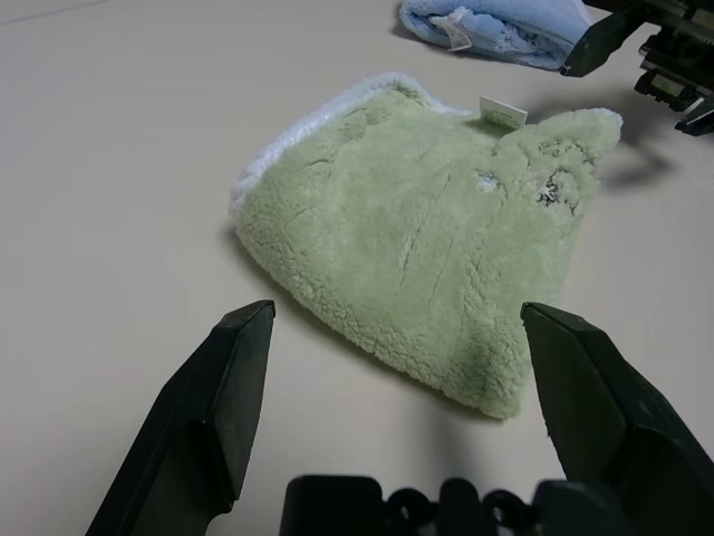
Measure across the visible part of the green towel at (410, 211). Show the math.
Actual size ≈ 13.3 cm
Edge pixels: (260, 156), (566, 269)
Size in the image = √((566 − 260)² + (269 − 156)²) = 326 px
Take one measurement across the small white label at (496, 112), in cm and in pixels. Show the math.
Actual size ≈ 2.3 cm
Edge pixels: (481, 107), (525, 122)
Size in the image = √((525 − 481)² + (122 − 107)²) = 46 px
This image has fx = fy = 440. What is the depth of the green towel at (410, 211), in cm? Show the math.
Depth = focal length × actual size / size in the image = 440 × 13.3 / 326 = 18.0 cm
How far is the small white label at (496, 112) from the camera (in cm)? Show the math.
Depth = focal length × actual size / size in the image = 440 × 2.3 / 46 = 22.0 cm
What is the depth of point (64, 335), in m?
0.16
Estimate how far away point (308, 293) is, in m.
0.17
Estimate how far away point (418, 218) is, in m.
0.18
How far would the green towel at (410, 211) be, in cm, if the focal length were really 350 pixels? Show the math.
Depth = focal length × actual size / size in the image = 350 × 13.3 / 326 = 14.3 cm
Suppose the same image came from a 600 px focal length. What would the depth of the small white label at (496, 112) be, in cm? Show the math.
Depth = focal length × actual size / size in the image = 600 × 2.3 / 46 = 30.0 cm
